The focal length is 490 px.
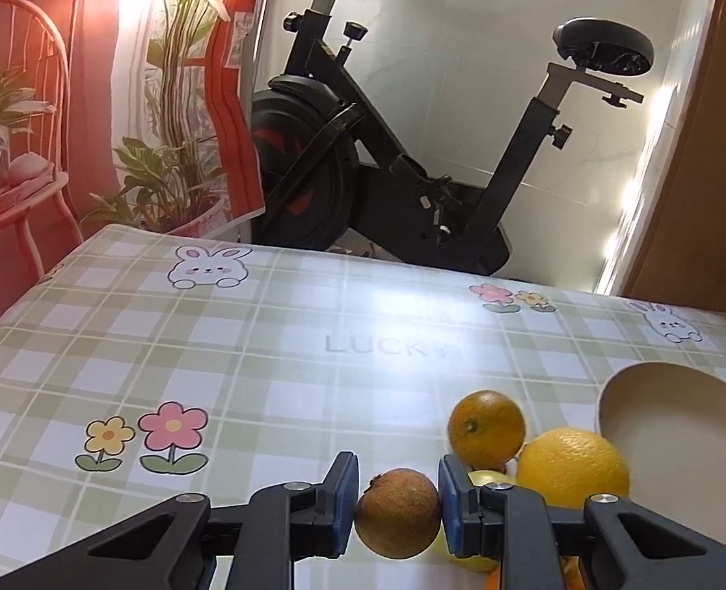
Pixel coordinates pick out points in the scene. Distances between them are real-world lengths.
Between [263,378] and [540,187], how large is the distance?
1.056 meters

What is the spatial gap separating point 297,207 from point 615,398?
3.317 ft

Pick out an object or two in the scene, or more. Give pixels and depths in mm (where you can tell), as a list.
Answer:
- pale tiled wall (457, 66): 1181 mm
- checked tablecloth (274, 365): 284 mm
- black exercise bike (409, 201)

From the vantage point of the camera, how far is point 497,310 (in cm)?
37.6

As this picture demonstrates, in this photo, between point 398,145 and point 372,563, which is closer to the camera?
point 372,563

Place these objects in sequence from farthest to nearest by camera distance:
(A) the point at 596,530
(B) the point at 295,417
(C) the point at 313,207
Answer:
(C) the point at 313,207, (B) the point at 295,417, (A) the point at 596,530

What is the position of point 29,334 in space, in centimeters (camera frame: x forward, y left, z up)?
(27.0, 22.1, -1.9)

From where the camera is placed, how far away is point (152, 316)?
0.302 meters

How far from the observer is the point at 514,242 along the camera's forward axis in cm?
124.0

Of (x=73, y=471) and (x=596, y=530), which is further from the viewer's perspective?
(x=73, y=471)

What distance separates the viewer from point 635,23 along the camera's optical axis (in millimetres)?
952

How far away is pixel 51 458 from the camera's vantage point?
0.203 metres

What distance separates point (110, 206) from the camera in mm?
801

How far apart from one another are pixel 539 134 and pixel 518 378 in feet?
2.351

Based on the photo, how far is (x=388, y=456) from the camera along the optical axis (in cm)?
24.0

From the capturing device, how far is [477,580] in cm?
18.6

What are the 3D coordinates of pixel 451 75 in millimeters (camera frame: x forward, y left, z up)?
(1197, -221, 586)

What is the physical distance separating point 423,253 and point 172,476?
37.76 inches
